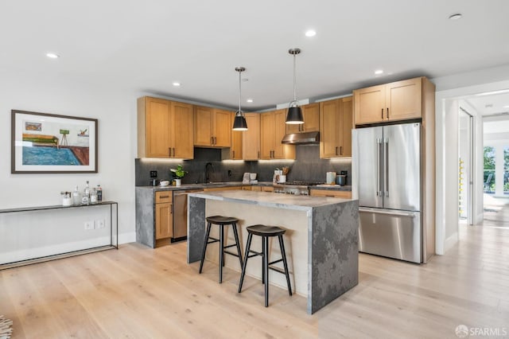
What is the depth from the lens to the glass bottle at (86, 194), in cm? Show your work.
Opposite edges: (86, 180), (86, 204)
True size parallel to the image plane: about 34.4 cm
Size in the image = 204 - 180 = 24 px
Focal length: about 300 px
Depth = focal length * true size / size in the image = 300 * 34.4 / 24 = 430.0 cm
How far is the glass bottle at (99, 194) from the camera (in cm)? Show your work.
Opposite edges: (98, 184), (100, 201)
True size parallel to the image plane: about 26.3 cm
Size in the image = sqrt((100 - 98)^2 + (201 - 184)^2) = 17 px
Depth = focal length * true size / size in the image = 300 * 26.3 / 17 = 464.1 cm
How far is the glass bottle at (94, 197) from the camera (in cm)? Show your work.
Opposite edges: (93, 188), (94, 204)
True size parallel to the image plane: about 23.3 cm
Size in the image = sqrt((94 - 93)^2 + (204 - 188)^2) = 16 px
Depth = focal length * true size / size in the image = 300 * 23.3 / 16 = 436.9 cm
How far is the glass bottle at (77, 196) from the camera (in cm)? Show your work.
Opposite edges: (76, 185), (76, 205)
True size parallel to the image plane: about 28.4 cm
Size in the image = 205 - 185 = 20 px
Depth = focal length * true size / size in the image = 300 * 28.4 / 20 = 426.0 cm
